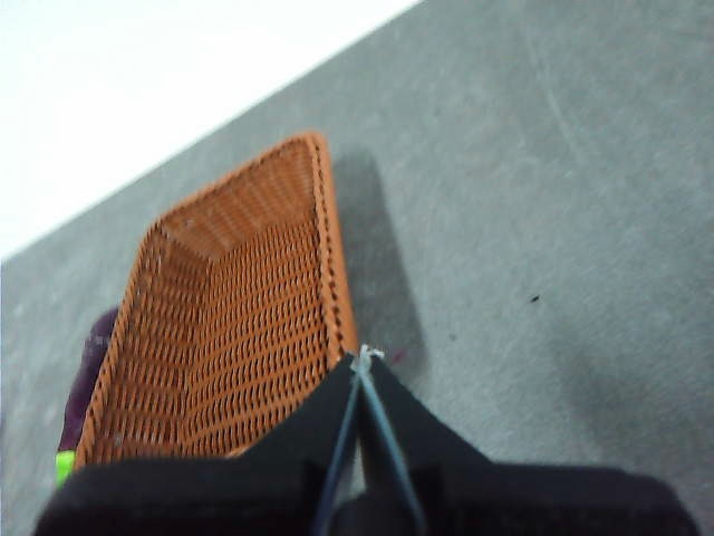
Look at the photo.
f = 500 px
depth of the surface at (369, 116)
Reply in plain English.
About 51.9 cm.

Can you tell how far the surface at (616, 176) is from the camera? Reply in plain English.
It's about 31.8 cm away.

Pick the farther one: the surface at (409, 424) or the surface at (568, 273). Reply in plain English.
The surface at (568, 273), it's more distant.

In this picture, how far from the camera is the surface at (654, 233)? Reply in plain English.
28.1 cm or so.

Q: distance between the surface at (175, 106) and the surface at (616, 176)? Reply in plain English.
That's roughly 58.0 cm.

